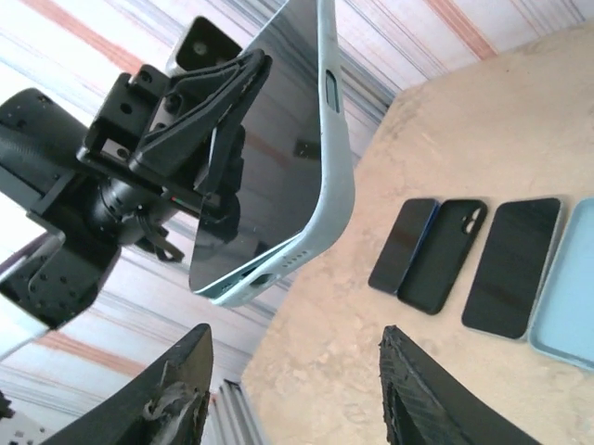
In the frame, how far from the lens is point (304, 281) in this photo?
28.64 inches

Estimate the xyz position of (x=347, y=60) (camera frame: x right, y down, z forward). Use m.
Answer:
(0.115, -0.348, 0.794)

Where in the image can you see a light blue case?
[568,287]

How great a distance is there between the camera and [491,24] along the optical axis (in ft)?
1.75

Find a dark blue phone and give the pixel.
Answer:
[404, 243]

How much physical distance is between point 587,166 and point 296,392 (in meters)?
0.47

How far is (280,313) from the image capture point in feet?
2.45

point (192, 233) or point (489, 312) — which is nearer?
point (489, 312)

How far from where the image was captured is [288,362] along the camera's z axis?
2.057 ft

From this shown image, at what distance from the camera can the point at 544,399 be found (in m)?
0.29

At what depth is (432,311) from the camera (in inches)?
16.43

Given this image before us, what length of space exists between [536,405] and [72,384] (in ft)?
2.53

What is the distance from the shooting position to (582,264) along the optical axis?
31.0cm

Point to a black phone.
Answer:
(515, 264)

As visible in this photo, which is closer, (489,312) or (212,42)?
(212,42)

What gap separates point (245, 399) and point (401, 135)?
58.2 centimetres

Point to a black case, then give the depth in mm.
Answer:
[450,255], 437 mm

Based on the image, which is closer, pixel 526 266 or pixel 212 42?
pixel 212 42

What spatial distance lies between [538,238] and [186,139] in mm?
339

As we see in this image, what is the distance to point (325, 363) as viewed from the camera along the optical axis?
539mm

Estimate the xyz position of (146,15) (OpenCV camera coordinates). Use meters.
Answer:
(-0.282, -0.389, 0.687)
